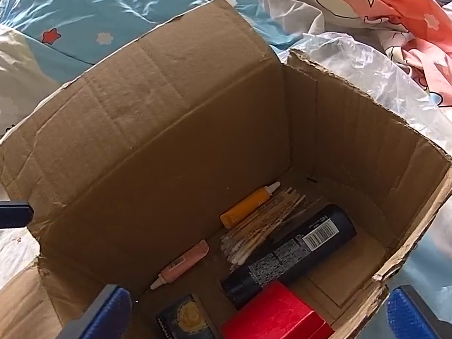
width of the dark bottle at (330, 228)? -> 0.036 meters
